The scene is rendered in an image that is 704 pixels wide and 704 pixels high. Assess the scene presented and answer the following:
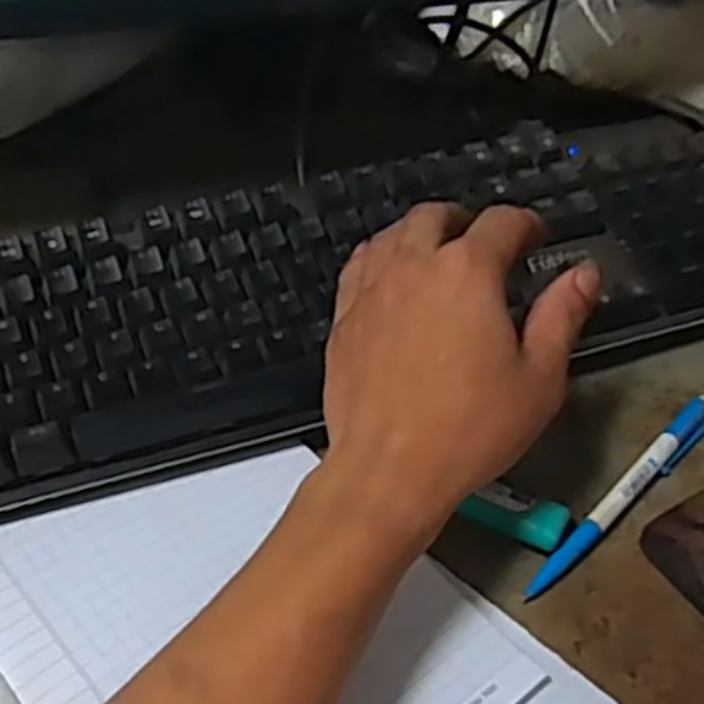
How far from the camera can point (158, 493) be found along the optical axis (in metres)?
0.387

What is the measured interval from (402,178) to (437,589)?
213mm

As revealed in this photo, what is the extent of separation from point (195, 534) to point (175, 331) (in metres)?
0.093

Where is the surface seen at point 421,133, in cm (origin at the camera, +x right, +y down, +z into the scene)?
(4.0, -12.0, 55.3)

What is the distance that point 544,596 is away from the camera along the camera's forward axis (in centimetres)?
36.4

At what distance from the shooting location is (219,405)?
1.308 feet

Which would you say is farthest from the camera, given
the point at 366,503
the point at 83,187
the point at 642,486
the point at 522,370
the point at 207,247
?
the point at 83,187

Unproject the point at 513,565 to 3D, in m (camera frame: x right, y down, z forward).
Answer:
(0.067, 0.089, 0.375)

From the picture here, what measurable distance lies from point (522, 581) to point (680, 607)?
63 millimetres

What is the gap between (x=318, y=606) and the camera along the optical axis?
28.3cm

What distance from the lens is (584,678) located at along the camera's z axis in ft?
1.105

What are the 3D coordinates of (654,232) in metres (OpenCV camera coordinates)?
(0.149, -0.057, 0.472)

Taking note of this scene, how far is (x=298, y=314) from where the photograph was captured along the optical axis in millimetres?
424

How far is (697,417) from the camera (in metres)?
0.422

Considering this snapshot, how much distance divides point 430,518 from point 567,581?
0.091m

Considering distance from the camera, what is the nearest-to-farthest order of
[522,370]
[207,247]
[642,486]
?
[522,370] → [642,486] → [207,247]

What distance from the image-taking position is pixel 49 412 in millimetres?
381

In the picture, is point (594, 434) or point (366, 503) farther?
point (594, 434)

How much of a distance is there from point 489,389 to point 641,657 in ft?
0.397

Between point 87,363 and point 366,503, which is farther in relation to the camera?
point 87,363

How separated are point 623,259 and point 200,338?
0.208m

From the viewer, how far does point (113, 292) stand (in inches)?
16.55

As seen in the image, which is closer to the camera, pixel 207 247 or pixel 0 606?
pixel 0 606
